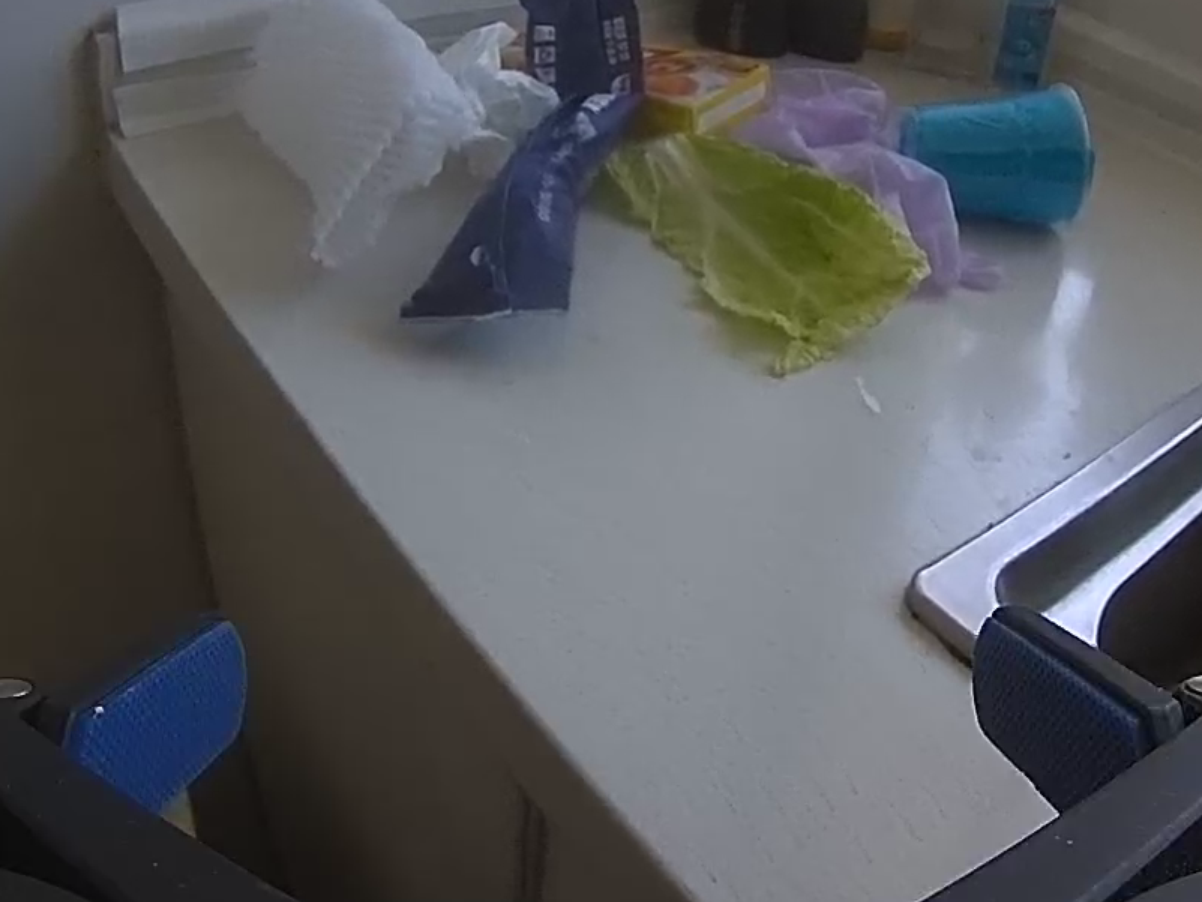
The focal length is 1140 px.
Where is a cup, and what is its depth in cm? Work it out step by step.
Location: (1012, 156)
Endpoints: (989, 99), (1007, 221)
Size in the image = sqrt((1007 - 989)^2 + (221 - 99)^2) = 123 px
Actual size: about 5.8 cm
Distance from the camera = focal length * actual size / size in the image = 1140 * 5.8 / 123 = 53.8 cm
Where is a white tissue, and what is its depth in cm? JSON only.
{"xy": [353, 102], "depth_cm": 44.6}
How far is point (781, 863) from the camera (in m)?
0.23
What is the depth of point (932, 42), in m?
0.70
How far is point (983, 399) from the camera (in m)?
0.39
